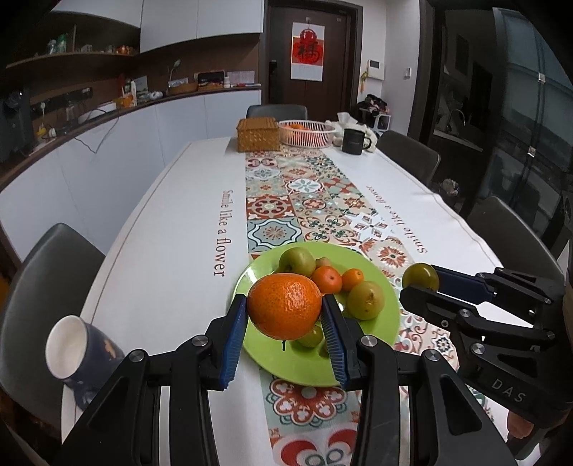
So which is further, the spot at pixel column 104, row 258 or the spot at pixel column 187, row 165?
spot at pixel column 187, row 165
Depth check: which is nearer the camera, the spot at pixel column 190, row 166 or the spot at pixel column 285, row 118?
spot at pixel column 190, row 166
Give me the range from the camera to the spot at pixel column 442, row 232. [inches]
16.6
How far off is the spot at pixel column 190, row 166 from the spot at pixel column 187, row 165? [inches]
0.6
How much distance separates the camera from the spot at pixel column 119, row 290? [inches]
11.0
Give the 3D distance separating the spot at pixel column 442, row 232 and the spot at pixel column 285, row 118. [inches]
41.0
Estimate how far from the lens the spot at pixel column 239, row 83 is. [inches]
60.3
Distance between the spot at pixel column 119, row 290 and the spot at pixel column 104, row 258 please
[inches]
5.6
